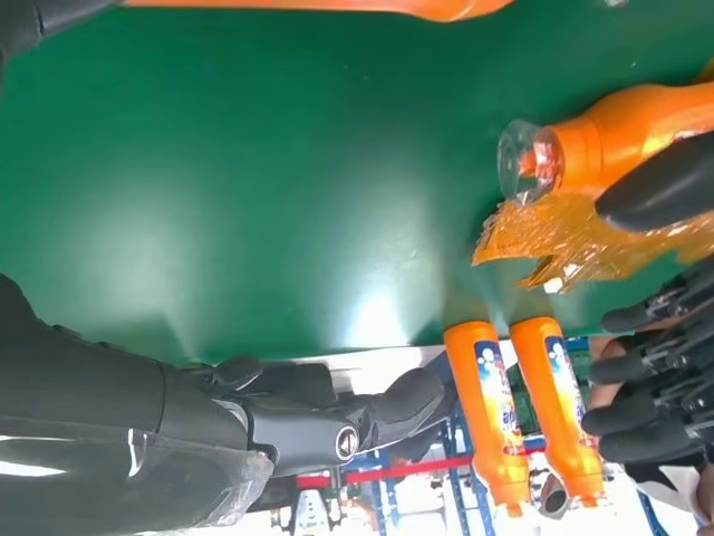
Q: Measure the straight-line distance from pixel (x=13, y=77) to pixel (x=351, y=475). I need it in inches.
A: Approx. 100.4 in
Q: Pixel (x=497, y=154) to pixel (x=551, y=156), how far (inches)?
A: Approx. 2.6 in
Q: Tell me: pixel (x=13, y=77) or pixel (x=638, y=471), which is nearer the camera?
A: Pixel (x=13, y=77)
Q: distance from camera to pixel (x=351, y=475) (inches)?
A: Approx. 99.0 in
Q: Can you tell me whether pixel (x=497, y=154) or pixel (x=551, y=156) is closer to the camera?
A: Pixel (x=551, y=156)
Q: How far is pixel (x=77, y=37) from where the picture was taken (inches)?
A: Approx. 10.2 in
